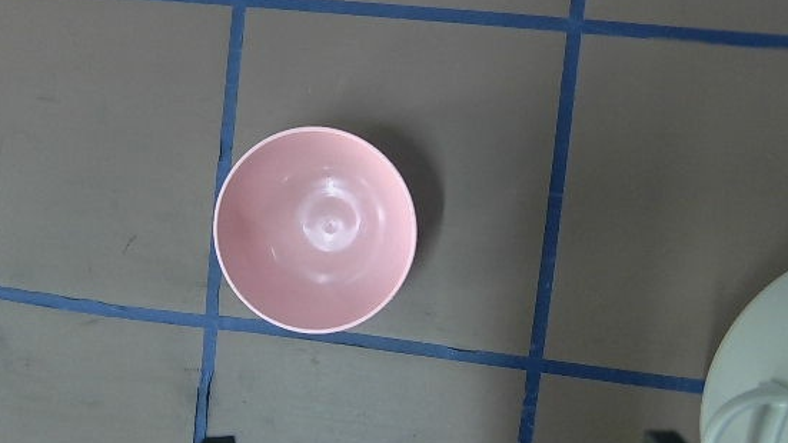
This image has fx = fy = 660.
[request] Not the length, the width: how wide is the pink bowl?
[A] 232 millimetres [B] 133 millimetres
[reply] B
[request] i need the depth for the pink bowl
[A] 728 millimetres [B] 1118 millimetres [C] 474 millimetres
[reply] C
